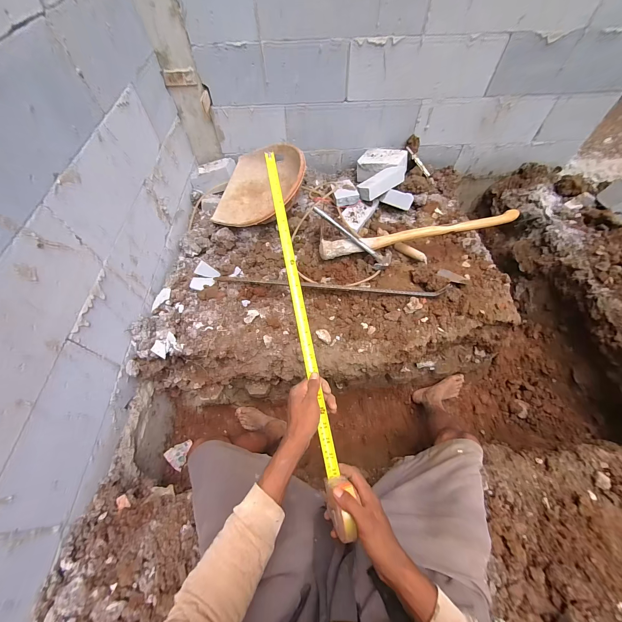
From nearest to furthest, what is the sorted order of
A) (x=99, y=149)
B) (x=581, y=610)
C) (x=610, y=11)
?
(x=581, y=610) → (x=99, y=149) → (x=610, y=11)

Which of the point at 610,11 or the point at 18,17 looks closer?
the point at 18,17

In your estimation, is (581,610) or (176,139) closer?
(581,610)

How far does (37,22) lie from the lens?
57.6cm

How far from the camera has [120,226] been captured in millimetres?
809

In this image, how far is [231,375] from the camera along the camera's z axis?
3.088 feet

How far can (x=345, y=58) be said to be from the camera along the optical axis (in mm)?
1051

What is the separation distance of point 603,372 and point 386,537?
108.6 centimetres

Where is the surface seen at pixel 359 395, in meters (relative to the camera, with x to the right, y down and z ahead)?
(0.209, 0.361, 1.161)

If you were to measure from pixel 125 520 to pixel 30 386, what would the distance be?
1.283 feet

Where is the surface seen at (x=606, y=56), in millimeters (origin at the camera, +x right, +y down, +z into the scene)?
(1149, -989, 1057)

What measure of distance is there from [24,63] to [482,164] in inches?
68.06

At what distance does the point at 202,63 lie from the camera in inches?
41.14

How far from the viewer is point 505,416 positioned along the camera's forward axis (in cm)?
110.0

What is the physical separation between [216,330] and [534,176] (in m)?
1.69

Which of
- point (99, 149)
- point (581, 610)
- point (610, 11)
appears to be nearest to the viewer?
point (581, 610)

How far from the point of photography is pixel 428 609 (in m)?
0.33

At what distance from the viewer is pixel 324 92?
1136 millimetres

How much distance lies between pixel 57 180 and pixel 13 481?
63.0cm

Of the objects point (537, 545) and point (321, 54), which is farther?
point (321, 54)

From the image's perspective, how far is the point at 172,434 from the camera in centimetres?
104.3

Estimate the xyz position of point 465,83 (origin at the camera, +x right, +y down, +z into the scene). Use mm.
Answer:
(643, -946, 1129)

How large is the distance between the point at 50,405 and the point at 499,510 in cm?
101.7
